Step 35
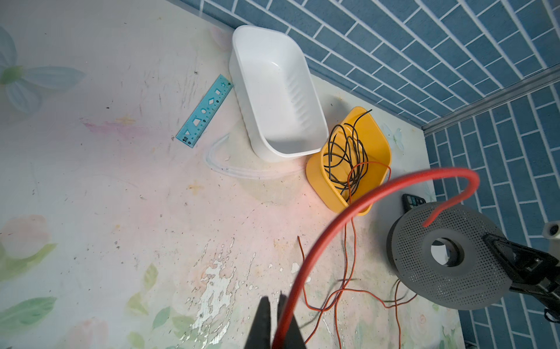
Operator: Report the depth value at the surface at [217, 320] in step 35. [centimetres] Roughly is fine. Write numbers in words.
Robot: thirty centimetres
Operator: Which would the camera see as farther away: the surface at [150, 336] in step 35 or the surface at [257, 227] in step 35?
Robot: the surface at [257, 227] in step 35
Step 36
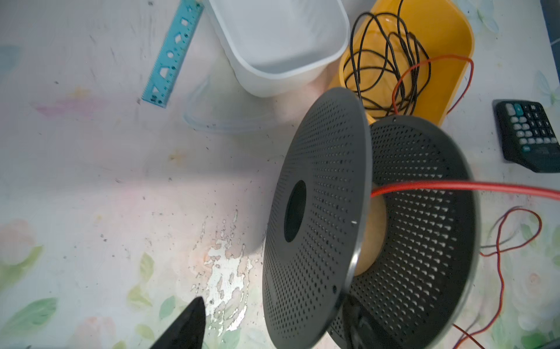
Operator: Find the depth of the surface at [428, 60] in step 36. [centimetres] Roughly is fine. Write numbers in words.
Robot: thirty-three centimetres
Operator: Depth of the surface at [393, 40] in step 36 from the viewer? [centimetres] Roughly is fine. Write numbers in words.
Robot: thirty-four centimetres
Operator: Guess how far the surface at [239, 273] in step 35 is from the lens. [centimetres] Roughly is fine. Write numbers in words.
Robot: thirty-three centimetres
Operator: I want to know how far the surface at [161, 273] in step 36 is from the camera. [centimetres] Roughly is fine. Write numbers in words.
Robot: twenty-five centimetres
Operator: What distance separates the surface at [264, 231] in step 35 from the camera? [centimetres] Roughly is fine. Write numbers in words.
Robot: thirty-seven centimetres
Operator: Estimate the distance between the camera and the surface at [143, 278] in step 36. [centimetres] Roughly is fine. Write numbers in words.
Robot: twenty-four centimetres
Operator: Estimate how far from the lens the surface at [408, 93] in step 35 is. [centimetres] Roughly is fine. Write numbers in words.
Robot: sixty-five centimetres
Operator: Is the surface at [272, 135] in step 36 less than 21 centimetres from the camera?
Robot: no
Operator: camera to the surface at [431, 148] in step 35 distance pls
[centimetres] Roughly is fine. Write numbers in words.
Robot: eighty-one centimetres
